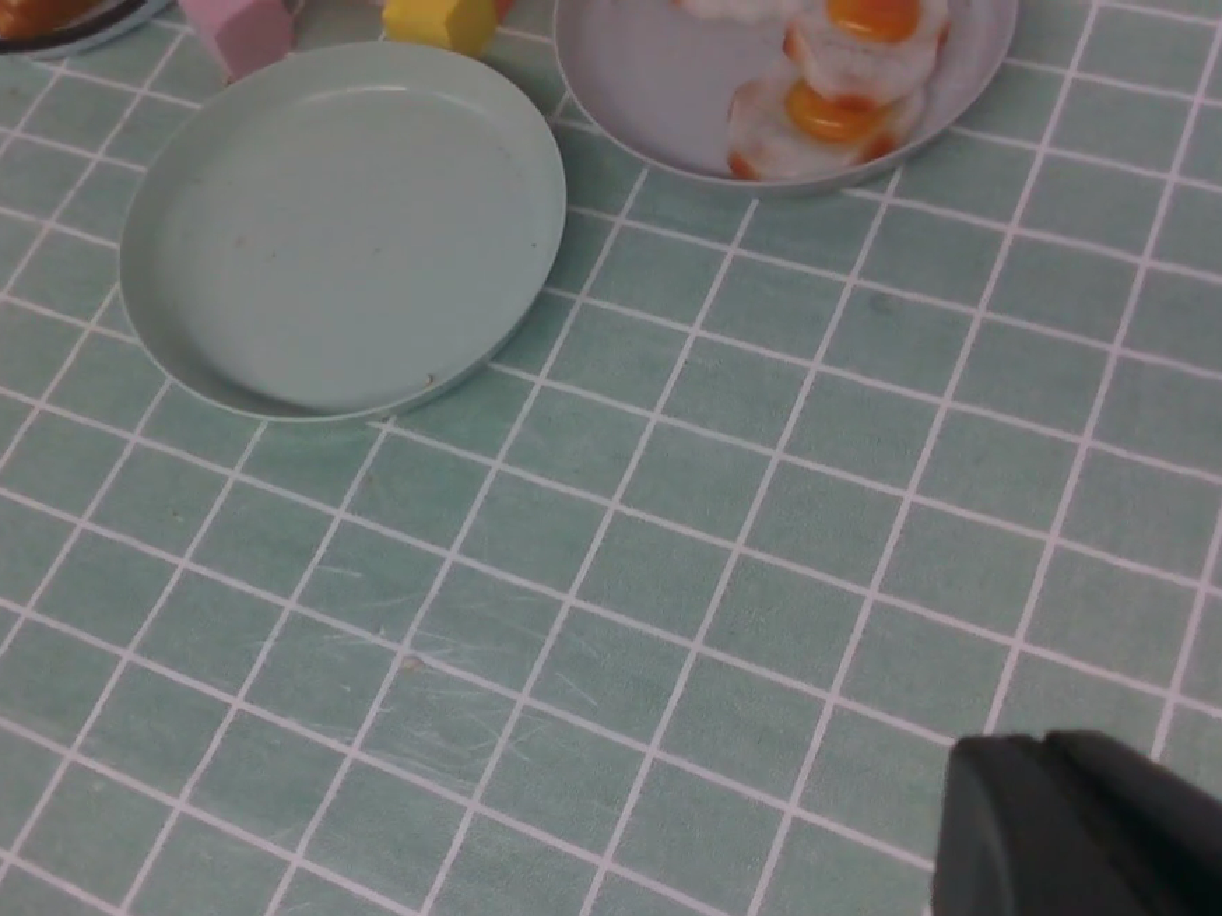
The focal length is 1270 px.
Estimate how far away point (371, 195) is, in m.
0.550
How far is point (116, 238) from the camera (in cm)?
57.2
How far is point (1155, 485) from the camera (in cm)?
43.7
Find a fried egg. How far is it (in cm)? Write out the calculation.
Pixel: (801, 134)
Endpoints: (727, 120), (917, 120)
Size in pixels = 917 - 727 = 190 px
Physical size ≈ 7.5 cm
Depth = focal length · physical size / size in pixels = 1270 · 7.5 / 190 = 50.1 cm
